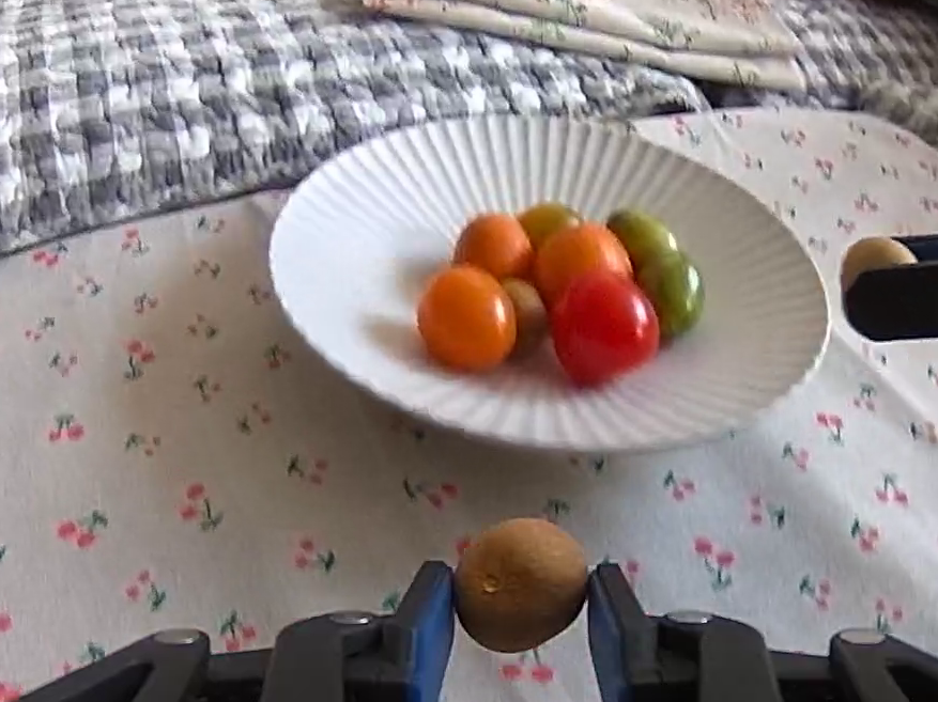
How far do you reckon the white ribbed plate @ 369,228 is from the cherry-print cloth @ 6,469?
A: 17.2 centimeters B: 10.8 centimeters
A: 17.2 centimeters
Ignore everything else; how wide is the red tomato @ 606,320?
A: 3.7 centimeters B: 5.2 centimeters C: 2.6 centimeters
A: 3.7 centimeters
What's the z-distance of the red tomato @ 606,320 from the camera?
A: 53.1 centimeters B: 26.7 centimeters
B: 26.7 centimeters
